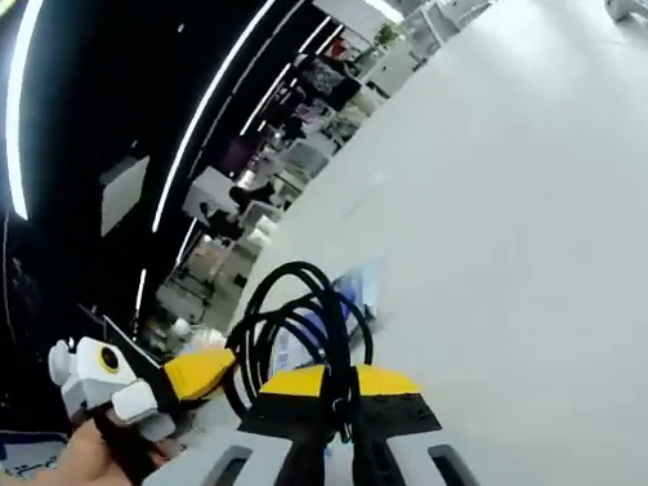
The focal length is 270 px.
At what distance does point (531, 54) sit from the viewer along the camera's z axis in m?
0.261

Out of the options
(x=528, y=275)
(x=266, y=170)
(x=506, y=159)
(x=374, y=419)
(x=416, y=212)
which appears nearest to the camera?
(x=374, y=419)

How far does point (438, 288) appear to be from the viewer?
0.232 m

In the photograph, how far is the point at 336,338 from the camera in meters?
0.134

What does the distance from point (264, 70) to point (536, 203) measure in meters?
5.790

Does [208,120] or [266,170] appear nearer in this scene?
[266,170]

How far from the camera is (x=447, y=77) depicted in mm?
522

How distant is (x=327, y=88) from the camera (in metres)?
2.451

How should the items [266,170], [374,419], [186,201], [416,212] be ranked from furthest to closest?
[186,201]
[266,170]
[416,212]
[374,419]

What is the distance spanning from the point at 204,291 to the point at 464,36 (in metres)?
5.755

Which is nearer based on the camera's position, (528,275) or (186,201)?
(528,275)

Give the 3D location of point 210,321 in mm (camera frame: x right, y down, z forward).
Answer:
(-2274, 1552, 4949)

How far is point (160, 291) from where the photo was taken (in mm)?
5025

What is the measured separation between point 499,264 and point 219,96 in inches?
213.46

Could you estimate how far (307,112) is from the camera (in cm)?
327.3

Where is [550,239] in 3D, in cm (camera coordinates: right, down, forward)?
(16.8, -0.4, 15.1)

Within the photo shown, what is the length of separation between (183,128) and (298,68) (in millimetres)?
2468

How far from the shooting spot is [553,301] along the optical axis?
0.419ft

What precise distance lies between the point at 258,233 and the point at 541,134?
1109 millimetres

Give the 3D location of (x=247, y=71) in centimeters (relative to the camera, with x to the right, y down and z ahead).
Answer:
(-155.6, -341.3, 451.1)

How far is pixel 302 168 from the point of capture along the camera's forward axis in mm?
3203

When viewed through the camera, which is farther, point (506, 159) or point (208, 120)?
point (208, 120)

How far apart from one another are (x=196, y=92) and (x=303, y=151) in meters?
2.225
